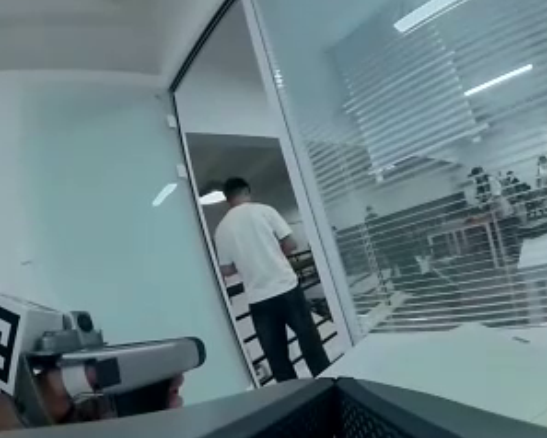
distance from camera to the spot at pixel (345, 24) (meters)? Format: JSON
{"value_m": 0.728}
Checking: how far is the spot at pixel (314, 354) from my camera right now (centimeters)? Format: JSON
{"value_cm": 165.2}
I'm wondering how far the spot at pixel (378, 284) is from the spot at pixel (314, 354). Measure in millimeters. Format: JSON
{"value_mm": 1112}
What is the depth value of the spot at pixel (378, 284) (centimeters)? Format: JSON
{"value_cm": 77.1}
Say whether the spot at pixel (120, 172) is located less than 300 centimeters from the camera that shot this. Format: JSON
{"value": true}
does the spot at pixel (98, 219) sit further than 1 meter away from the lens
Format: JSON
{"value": true}
